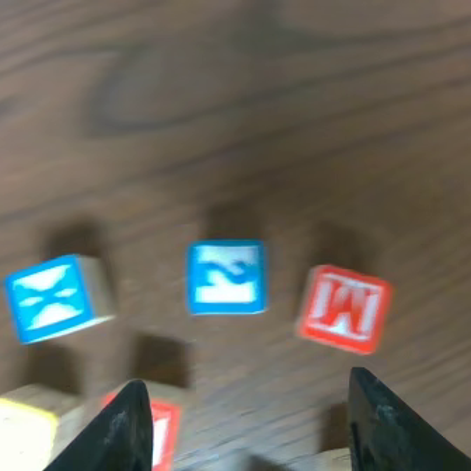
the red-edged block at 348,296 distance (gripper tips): 0.102 metres.
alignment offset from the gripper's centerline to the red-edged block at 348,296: Right 0.045 metres, down 0.022 metres.
